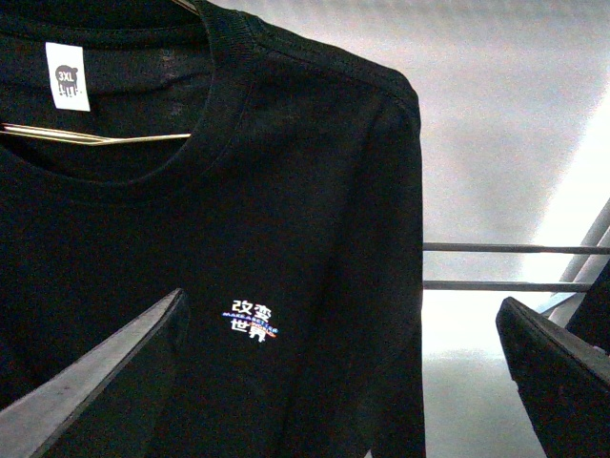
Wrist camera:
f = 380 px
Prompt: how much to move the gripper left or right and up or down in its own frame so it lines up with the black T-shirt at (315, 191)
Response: Left 0.002 m, then down 0.028 m.

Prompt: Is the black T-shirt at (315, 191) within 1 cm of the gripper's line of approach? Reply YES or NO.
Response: NO

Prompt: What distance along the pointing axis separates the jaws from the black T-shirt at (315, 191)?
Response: 0.146 m.

